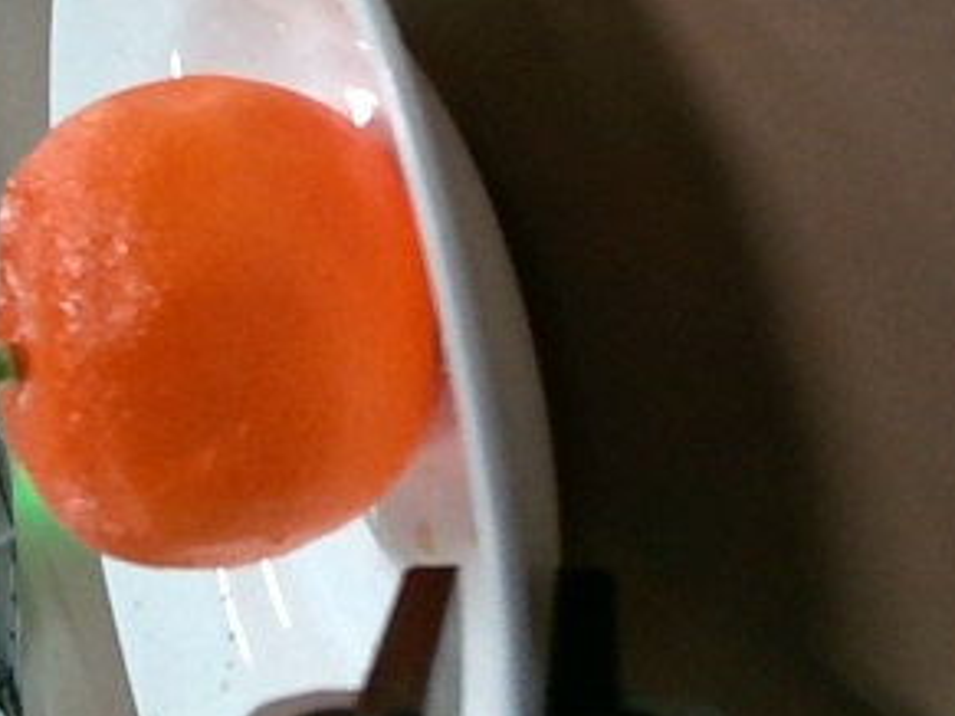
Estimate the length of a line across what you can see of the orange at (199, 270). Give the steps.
Actual size: about 6.4 cm
Edge pixels: (162, 85), (256, 555)
Apparent size = sqrt((256 - 162)^2 + (555 - 85)^2) = 479 px
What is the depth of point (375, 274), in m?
0.164
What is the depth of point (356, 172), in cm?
16.9
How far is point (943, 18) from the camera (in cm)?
11.7
